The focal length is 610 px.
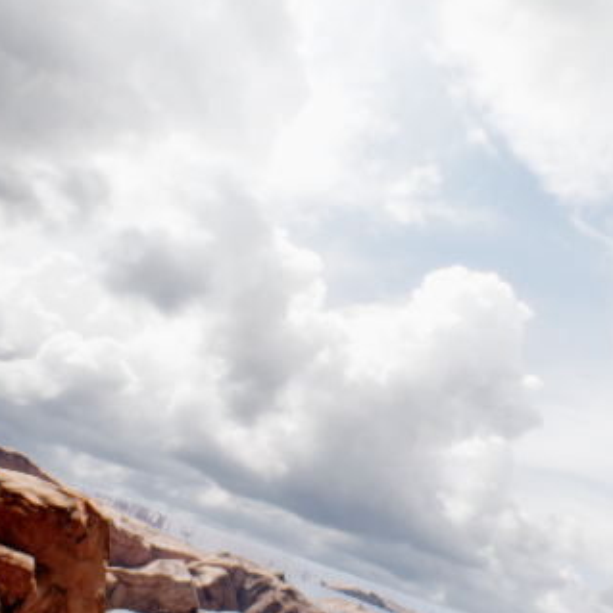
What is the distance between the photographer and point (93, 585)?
5119 cm

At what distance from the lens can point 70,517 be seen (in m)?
49.0

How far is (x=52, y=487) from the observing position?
2039 inches

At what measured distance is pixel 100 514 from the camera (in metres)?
53.6
